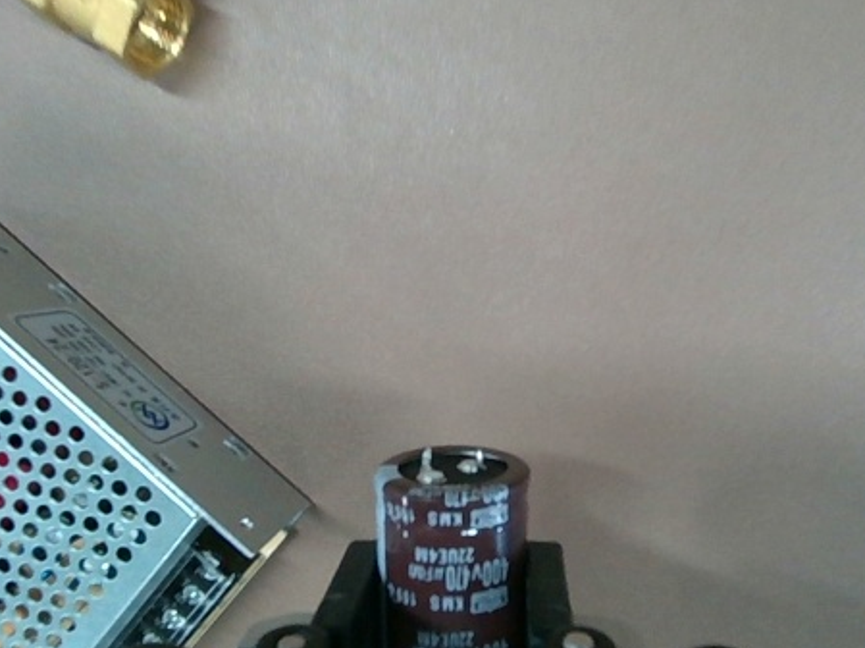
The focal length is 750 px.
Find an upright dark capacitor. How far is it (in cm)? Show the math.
Pixel: (451, 583)
Opposite edges: (382, 584), (524, 584)
Size in pixels = 524 - 382 = 142 px
Actual size ≈ 2.7 cm
Distance = focal length · actual size / size in pixels = 750 · 2.7 / 142 = 14.3 cm
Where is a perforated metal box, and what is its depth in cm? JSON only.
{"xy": [14, 512], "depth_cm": 17.9}
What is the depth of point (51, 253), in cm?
21.2
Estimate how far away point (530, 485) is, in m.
0.203
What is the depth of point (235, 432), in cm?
21.1
